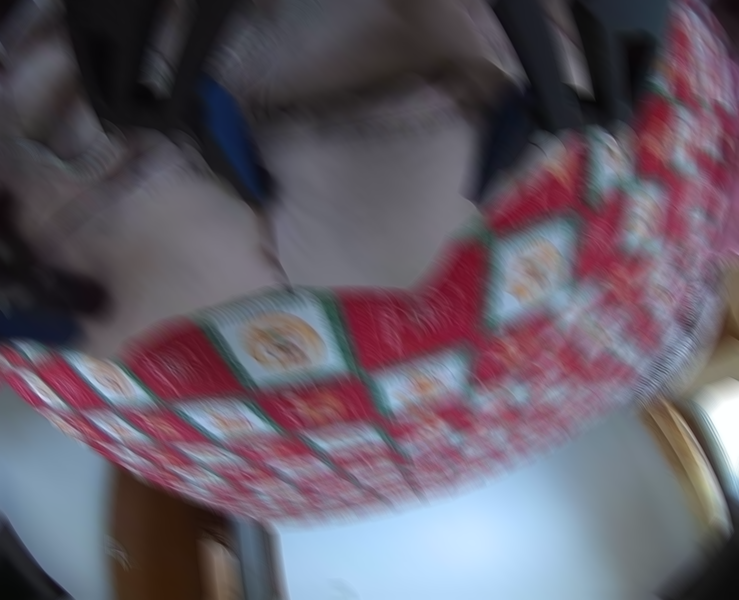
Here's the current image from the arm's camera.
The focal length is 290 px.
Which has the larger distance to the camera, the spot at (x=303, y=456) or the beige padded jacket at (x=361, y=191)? The spot at (x=303, y=456)
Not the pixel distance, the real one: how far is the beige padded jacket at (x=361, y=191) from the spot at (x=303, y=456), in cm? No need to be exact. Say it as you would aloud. Thirty-five centimetres
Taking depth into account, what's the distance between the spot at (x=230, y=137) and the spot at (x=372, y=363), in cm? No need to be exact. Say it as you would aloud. Eighteen centimetres
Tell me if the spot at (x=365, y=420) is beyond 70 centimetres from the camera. No
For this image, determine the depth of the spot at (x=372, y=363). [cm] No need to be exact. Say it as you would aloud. Twenty-one centimetres
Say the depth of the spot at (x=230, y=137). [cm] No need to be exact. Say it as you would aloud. Seven centimetres
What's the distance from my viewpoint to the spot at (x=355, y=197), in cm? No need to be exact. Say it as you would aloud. Nine centimetres
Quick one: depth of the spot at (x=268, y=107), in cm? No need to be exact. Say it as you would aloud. Eight centimetres
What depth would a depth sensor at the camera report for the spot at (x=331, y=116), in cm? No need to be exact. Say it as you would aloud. Seven centimetres
